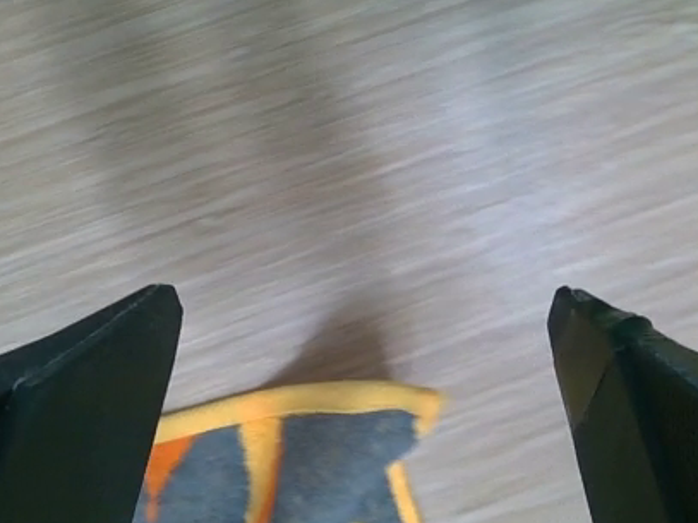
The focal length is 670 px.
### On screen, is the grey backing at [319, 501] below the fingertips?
yes

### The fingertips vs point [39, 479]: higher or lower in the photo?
higher

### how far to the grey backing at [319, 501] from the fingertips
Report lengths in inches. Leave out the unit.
5.7

